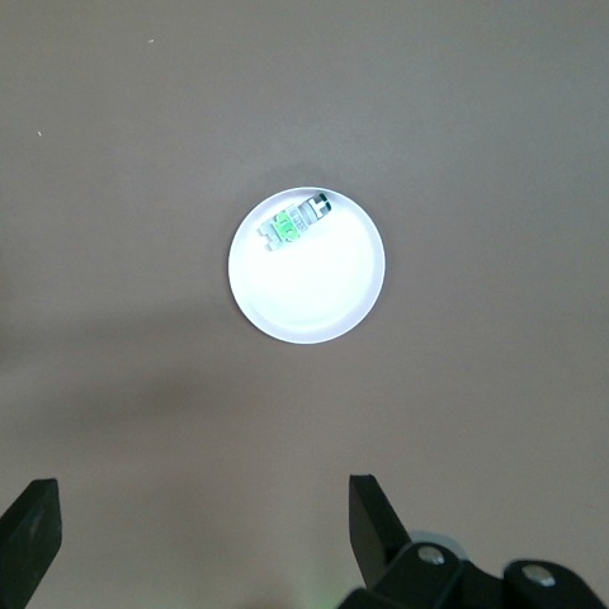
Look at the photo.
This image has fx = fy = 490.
Query: What's the minimum gripper opening that fits around the plate at pixel (308, 291)?
Result: I'd estimate 18.7cm.
